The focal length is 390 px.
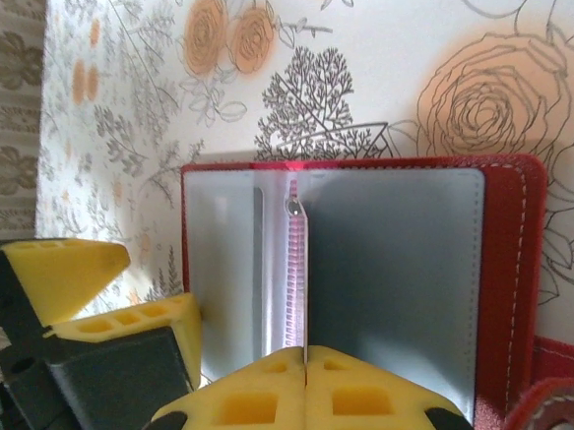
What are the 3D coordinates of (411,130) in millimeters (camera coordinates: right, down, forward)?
(35, -24, 108)

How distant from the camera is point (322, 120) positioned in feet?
0.437

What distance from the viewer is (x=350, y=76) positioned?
0.124 metres

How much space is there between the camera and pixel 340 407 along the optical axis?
2.76 inches

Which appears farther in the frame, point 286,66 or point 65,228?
point 65,228

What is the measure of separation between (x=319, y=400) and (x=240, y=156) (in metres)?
0.121

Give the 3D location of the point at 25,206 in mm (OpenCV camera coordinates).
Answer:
(-373, -13, 555)

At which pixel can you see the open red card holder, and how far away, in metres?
[527, 279], 0.081 metres

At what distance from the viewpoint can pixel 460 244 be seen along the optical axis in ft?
0.296

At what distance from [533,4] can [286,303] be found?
0.108m

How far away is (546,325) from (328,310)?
5.9 cm

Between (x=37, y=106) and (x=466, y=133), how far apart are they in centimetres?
58.1

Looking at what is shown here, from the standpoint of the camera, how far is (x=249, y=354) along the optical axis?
152 millimetres

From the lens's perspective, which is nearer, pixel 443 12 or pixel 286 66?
pixel 443 12

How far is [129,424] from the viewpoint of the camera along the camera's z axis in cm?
12.9

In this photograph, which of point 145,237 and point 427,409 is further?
point 145,237

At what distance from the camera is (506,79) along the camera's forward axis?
3.52 inches

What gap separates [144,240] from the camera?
0.813 ft
